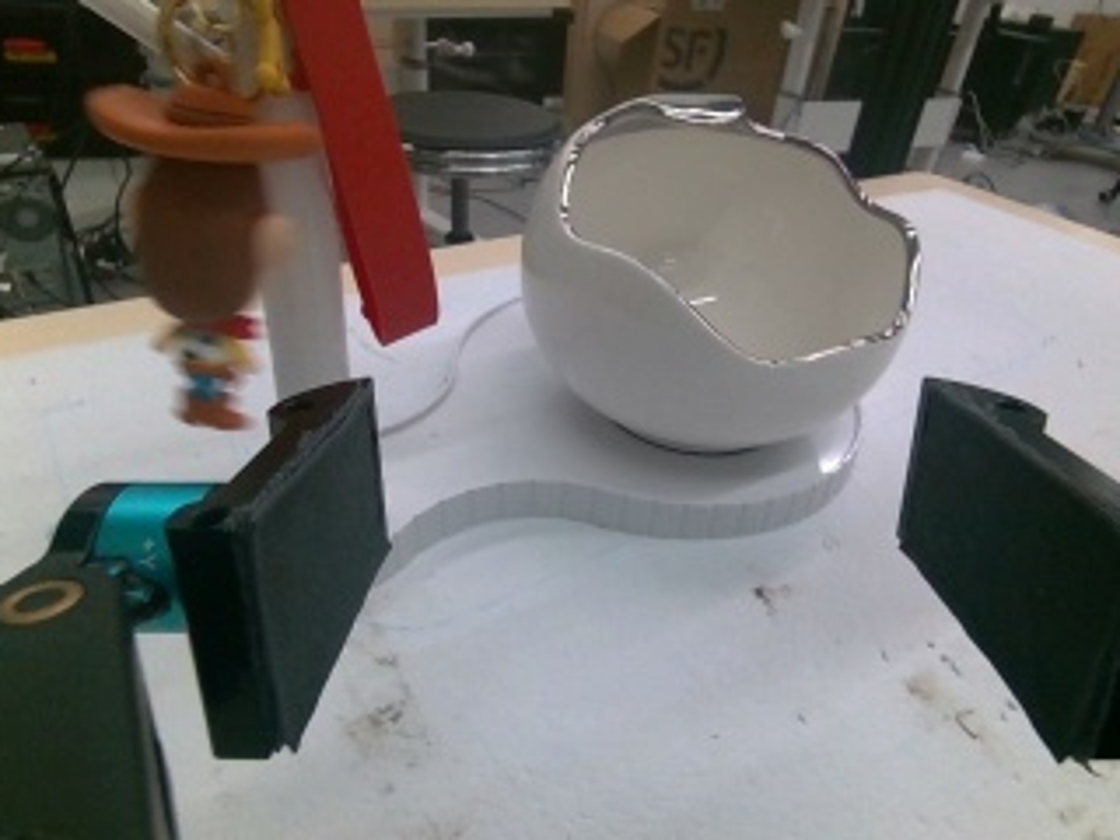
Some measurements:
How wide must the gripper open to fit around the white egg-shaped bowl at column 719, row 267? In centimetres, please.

Looks like 12.3 centimetres.

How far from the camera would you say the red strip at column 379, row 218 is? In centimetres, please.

It's 16.5 centimetres away.

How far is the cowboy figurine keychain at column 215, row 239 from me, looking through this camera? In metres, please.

The cowboy figurine keychain at column 215, row 239 sits about 0.145 metres away.

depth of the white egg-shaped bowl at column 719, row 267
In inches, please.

That's 12.5 inches.

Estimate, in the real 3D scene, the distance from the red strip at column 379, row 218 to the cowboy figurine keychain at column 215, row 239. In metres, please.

I'd say 0.034 metres.

